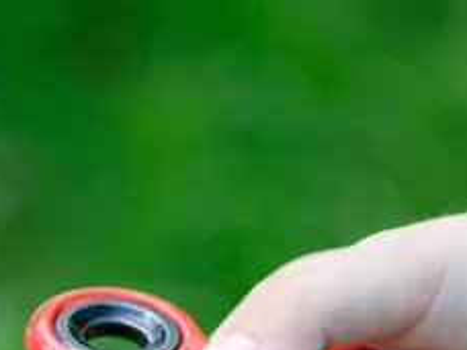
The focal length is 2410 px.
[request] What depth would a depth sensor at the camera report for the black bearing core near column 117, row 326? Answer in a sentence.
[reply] Its depth is about 42.5 centimeters.
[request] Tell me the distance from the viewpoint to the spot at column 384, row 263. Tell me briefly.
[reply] Maybe 42.6 centimeters.
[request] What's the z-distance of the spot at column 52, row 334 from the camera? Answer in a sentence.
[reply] The camera is 41.0 centimeters from the spot at column 52, row 334.
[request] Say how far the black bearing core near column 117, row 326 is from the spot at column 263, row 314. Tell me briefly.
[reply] Best guess: 3.0 centimeters.
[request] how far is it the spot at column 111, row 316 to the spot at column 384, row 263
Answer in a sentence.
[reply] The distance is about 4.9 centimeters.
